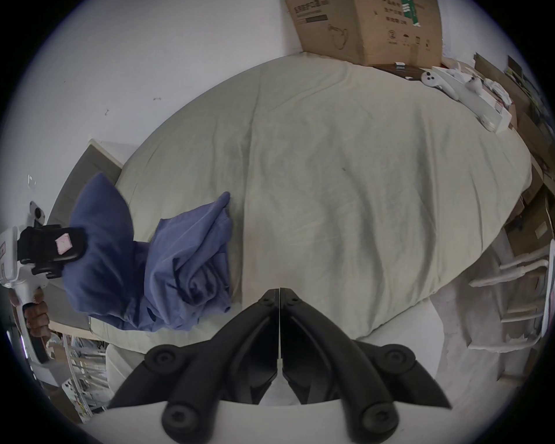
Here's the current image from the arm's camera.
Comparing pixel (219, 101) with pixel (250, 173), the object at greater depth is pixel (219, 101).
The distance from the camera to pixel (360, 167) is 19.1 cm.
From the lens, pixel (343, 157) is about 20.6 cm away.
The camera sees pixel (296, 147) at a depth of 24.1 cm.
